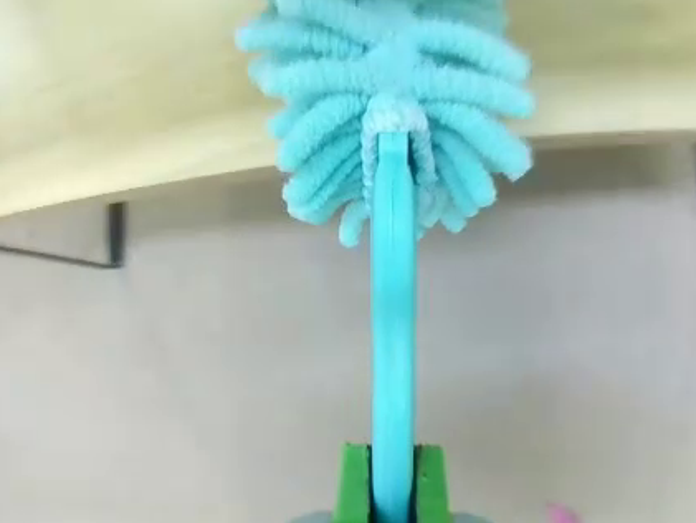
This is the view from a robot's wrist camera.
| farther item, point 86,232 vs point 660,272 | point 86,232 |
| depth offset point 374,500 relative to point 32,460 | -29 centimetres |
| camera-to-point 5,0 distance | 26 centimetres |
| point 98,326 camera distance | 41 centimetres |
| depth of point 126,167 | 22 centimetres |
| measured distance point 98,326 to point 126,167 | 23 centimetres |
